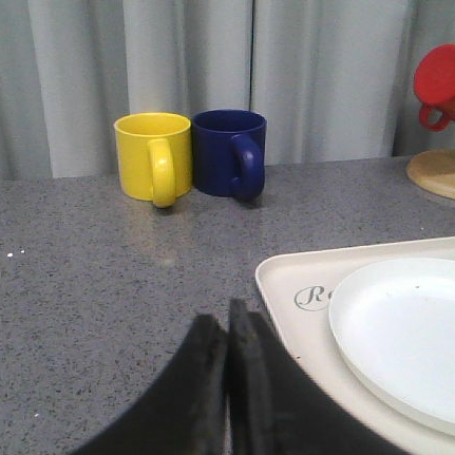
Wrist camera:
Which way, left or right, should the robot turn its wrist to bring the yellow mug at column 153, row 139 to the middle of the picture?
Left
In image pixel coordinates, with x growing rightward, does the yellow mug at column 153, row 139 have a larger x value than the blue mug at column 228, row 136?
No
